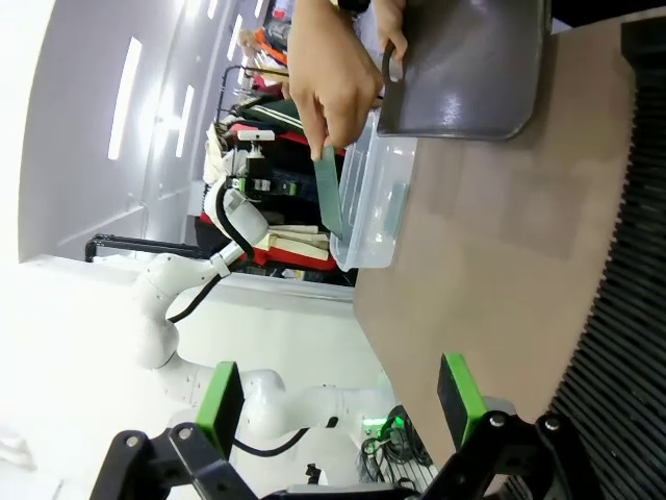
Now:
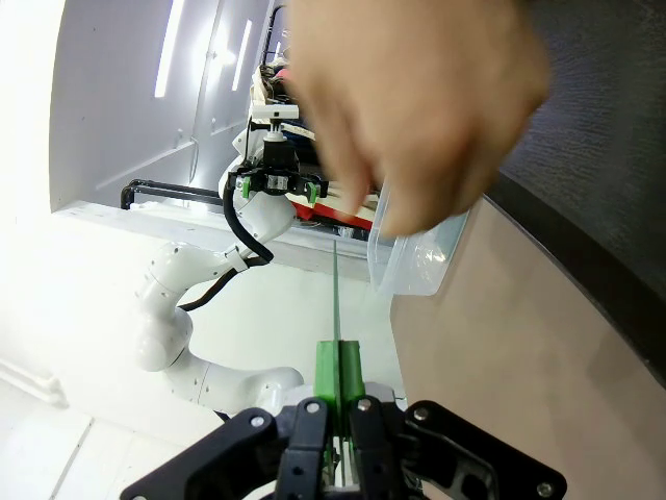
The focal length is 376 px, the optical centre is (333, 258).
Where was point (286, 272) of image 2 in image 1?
[249, 311]
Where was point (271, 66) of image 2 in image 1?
[223, 122]
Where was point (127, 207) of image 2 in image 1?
[91, 260]
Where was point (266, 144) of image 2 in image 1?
[250, 160]
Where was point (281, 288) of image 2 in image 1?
[243, 327]
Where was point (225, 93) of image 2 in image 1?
[171, 158]
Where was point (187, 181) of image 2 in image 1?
hidden
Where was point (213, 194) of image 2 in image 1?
[173, 245]
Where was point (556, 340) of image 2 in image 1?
[478, 234]
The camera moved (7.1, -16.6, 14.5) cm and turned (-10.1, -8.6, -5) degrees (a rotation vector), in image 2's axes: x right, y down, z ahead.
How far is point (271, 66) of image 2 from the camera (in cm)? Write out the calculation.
In image 1: (223, 122)
Lens distortion: too large to triangulate
Estimated depth ≈ 167.9 cm
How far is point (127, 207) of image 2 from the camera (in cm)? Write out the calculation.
In image 1: (91, 260)
Lens distortion: too large to triangulate
Estimated depth ≈ 204.1 cm
